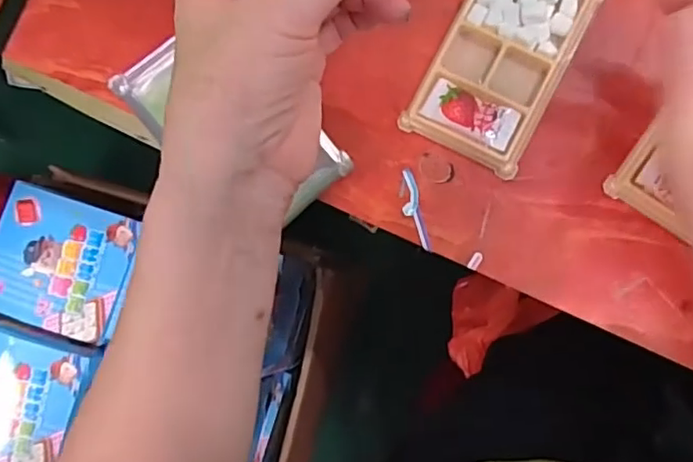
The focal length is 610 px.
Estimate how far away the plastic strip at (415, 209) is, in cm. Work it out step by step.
Opposite edges: (405, 168), (423, 249)
Physical span: about 5.2 cm
Span in pixels = sqrt((423 - 405)^2 + (249 - 168)^2) = 83 px
Depth = focal length * physical span / span in pixels = 610 * 5.2 / 83 = 38.2 cm
